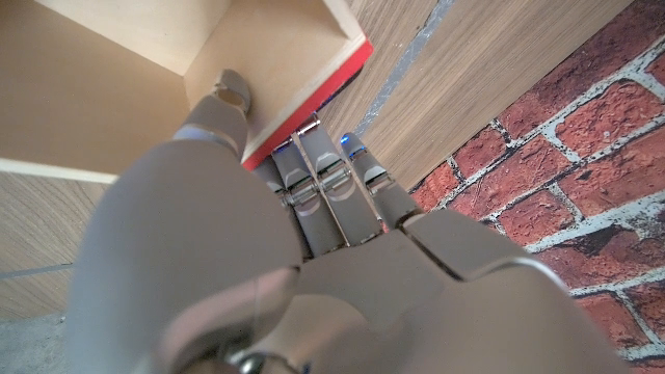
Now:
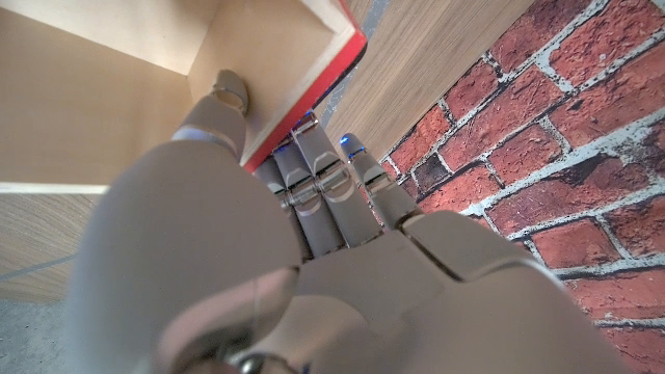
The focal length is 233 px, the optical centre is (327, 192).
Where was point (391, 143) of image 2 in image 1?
hidden
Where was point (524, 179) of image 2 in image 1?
[535, 243]
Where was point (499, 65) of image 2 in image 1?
[507, 132]
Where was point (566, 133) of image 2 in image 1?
[577, 201]
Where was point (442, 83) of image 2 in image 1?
[452, 142]
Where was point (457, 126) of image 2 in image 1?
[466, 183]
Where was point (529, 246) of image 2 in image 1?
hidden
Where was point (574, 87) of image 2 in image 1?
[581, 158]
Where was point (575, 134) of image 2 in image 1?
[586, 203]
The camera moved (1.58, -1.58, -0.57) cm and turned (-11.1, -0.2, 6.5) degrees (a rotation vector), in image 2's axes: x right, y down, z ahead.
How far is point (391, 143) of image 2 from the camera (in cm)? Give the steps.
In image 1: hidden, so can't triangulate
Depth by eye ≈ 55.0 cm
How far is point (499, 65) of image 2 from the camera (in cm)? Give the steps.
In image 1: (507, 132)
Lens distortion: small, but non-square pixels can throw off triangulation
Depth by eye ≈ 37.1 cm
